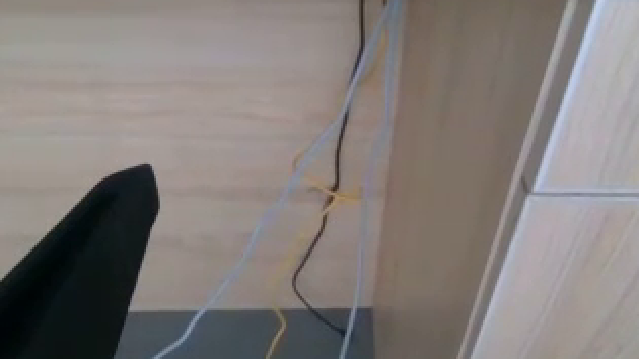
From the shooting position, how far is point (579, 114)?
1.122ft

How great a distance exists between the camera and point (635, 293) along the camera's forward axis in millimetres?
472

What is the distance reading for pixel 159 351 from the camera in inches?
47.90

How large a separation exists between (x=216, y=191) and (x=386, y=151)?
0.283 metres

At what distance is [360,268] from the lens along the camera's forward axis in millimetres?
1194

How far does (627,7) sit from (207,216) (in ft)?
2.931

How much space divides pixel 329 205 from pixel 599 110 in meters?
0.765

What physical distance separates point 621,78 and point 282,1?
22.98 inches

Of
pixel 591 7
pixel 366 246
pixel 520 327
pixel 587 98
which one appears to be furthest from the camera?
pixel 366 246

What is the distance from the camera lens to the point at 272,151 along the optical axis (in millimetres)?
1014

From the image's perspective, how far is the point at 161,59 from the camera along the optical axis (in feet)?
2.989

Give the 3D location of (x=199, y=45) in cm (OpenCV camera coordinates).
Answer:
(-15.5, -17.2, 89.3)

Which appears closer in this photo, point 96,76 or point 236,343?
point 96,76

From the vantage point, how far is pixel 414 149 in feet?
2.502

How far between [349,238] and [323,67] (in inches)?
13.51

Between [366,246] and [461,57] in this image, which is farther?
[366,246]

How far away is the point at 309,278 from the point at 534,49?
2.964 feet

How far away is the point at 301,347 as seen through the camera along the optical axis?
121.0 cm

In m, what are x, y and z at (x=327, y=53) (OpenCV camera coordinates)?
(0.012, -0.164, 0.896)

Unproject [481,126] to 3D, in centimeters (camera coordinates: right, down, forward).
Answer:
(11.8, -3.7, 47.5)

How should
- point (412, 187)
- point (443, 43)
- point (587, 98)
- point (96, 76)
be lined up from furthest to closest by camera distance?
point (96, 76) > point (412, 187) > point (443, 43) > point (587, 98)

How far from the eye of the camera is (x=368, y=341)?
1215 millimetres

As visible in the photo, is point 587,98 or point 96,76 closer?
point 587,98
